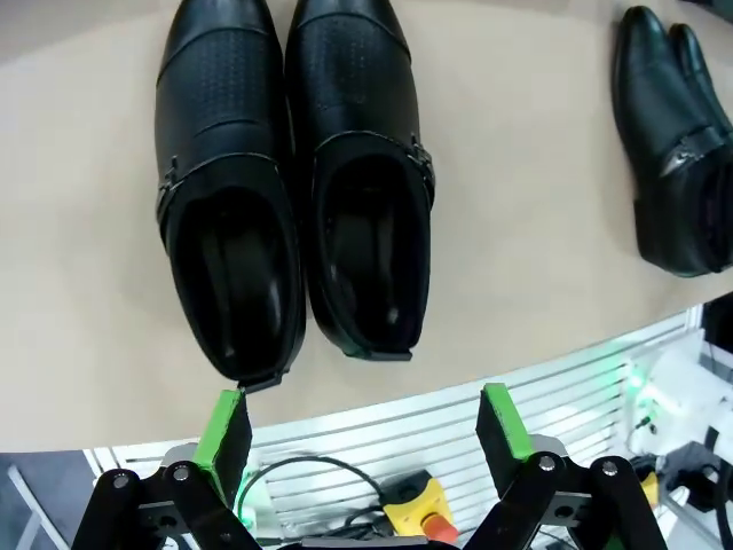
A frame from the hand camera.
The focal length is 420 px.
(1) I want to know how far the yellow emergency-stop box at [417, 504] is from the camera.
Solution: 19.0 inches
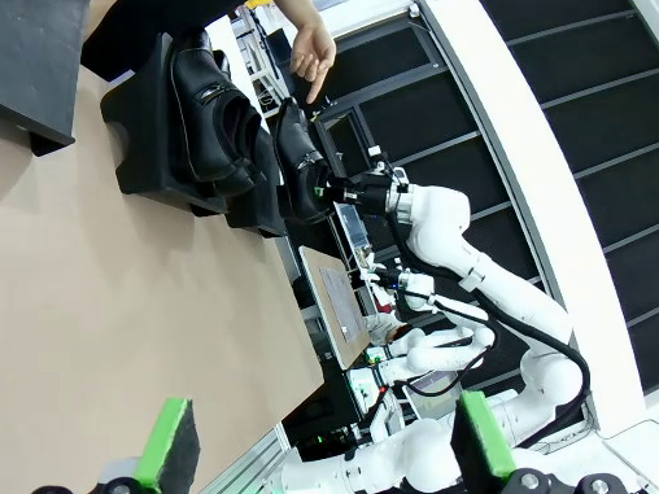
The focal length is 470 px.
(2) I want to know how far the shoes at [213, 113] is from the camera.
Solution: 24.0 inches
